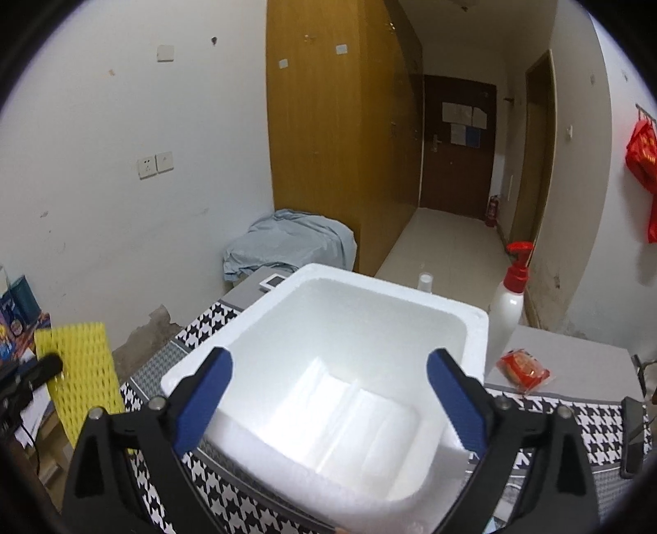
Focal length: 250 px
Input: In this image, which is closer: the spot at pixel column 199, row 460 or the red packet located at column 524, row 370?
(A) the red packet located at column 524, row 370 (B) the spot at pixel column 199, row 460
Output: B
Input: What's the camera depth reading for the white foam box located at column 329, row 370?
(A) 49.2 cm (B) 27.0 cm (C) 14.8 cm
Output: B
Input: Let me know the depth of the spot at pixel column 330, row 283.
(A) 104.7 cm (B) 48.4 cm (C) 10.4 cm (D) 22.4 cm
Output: D
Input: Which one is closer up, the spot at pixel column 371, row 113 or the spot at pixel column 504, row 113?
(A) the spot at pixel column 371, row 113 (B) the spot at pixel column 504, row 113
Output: A
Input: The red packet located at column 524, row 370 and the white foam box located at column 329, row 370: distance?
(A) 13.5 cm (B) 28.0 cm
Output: B
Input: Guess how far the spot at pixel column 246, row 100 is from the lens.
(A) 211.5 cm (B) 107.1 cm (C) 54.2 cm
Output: B
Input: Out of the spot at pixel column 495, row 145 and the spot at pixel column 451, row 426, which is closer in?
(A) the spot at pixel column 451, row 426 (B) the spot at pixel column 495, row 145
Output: A
